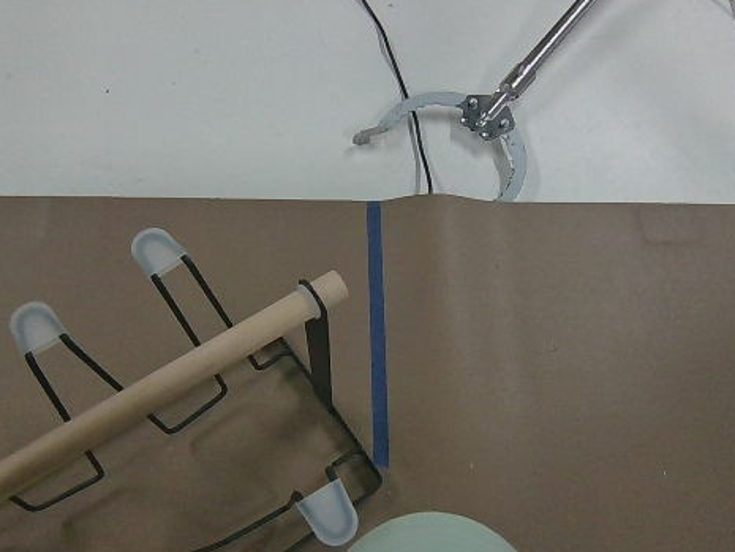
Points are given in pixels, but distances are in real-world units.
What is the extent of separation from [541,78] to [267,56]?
0.269 metres

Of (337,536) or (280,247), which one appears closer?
(337,536)

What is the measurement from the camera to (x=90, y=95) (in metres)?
0.698

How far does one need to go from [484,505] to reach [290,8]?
1.745ft

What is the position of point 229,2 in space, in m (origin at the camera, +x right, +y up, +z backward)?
(-0.138, 0.274, -0.755)

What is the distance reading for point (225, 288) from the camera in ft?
1.663

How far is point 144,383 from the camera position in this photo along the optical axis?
288mm

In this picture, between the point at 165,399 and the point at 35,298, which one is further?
the point at 35,298

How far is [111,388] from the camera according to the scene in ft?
1.544

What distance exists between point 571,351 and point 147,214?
1.025 ft

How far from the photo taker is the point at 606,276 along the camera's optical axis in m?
0.528

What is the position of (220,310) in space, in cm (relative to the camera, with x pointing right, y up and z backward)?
(-9.9, -2.3, -49.5)

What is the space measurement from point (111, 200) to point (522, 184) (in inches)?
14.05

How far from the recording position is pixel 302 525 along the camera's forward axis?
44.0cm

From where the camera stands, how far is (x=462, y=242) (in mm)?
530

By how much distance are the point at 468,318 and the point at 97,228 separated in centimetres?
26.7

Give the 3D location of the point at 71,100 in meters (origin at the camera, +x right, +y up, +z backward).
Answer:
(-0.274, 0.162, -0.695)

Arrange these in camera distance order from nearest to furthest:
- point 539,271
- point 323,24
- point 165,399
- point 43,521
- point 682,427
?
point 165,399 → point 43,521 → point 682,427 → point 539,271 → point 323,24

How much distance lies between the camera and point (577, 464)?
46.9 centimetres

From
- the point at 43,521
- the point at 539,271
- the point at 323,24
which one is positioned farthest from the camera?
the point at 323,24

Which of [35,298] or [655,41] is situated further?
[655,41]

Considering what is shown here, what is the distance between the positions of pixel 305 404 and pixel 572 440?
17.6cm

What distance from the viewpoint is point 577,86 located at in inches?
28.82
